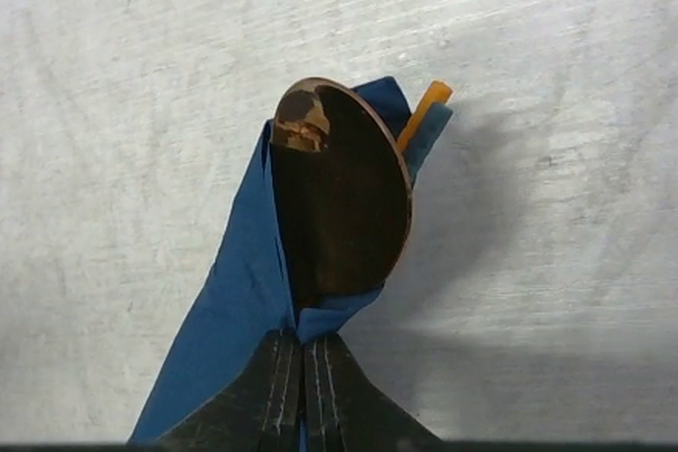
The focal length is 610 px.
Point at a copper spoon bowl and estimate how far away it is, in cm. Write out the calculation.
Location: (342, 197)
Endpoints: (321, 79), (362, 295)
Apparent size = sqrt((362 - 321)^2 + (295 - 79)^2) = 220 px
Actual size: about 4.7 cm
Distance = focal length * actual size / apparent size = 610 * 4.7 / 220 = 13.0 cm
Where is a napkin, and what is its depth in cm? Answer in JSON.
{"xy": [228, 296], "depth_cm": 15.6}
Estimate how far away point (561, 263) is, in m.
0.146
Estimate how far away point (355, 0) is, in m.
0.167
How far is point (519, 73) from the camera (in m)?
0.148
